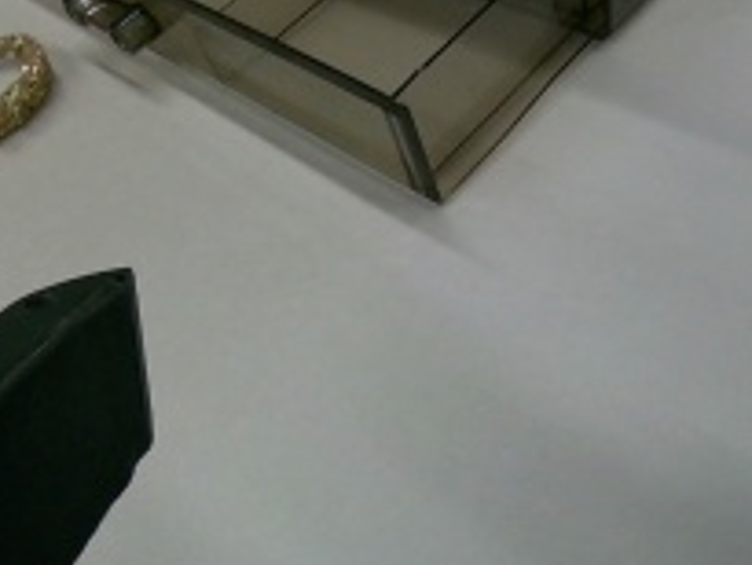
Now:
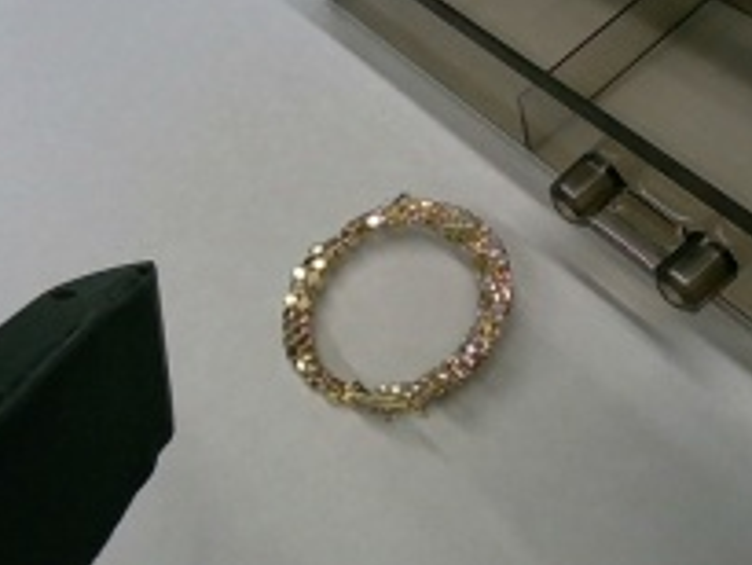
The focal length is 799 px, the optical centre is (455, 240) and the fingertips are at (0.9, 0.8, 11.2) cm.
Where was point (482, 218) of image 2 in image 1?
[37, 40]
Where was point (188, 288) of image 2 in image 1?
out of view
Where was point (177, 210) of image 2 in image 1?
out of view
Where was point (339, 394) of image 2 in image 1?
out of view
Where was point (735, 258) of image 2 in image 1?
[158, 19]
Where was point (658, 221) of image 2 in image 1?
[121, 9]
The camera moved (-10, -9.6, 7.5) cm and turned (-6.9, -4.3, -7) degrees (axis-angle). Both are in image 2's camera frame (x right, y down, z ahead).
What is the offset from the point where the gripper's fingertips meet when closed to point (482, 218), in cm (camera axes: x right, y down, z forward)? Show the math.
In image 1: (37, 40)
Lens distortion: small
With the camera's turn undone = (37, 40) rotated by (6.9, 4.3, 7) degrees = (128, -104)
Shift in x = 128 - 482 = -354 px
Pixels from centre = 128 - 455 = -327 px
Depth = (focal length × move right - pixels from centre × move ahead) / shift = (799 × (-10) - (-327) × 7.5) / (-354) = (-7990 - (-2452.5)) / (-354) = -5537.5 / (-354) = 15.6 cm
Right of the camera = (x - centre x) × depth / focal length = (482 - 455) × 15.6 / 799 = 0.5 cm
Down from the camera = (y - centre y) × depth / focal length = (218 - 240) × 15.6 / 799 = -0.4 cm
Offset = (right, down, depth) - fingertips = (0.5, -0.4, 15.6) - (0.9, 0.8, 11.2) = (-0.4, -1.2, 4.4) cm
Is that point where the fingertips would close? no
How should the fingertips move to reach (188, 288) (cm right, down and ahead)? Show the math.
In image 1: out of view, so can't triangulate
Depth by eye ≈ 16.7 cm
Right of the camera = (x - centre x) × depth / focal length = (188 - 455) × 16.7 / 799 = -5.6 cm
Down from the camera = (y - centre y) × depth / focal length = (288 - 240) × 16.7 / 799 = 1.0 cm
Offset = (right, down, depth) - fingertips = (-5.6, 1.0, 16.7) - (0.9, 0.8, 11.2) = (-6.5, 0.2, 5.5) cm
Is that point where the fingertips would close? no
